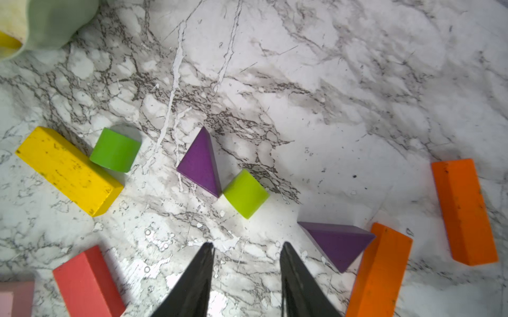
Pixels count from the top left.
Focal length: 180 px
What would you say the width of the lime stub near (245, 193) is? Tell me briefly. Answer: 3.3 centimetres or so.
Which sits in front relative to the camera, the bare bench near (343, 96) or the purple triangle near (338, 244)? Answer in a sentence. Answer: The nearer one is the purple triangle.
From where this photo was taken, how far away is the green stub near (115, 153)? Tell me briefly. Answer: Roughly 15.9 centimetres from the viewpoint.
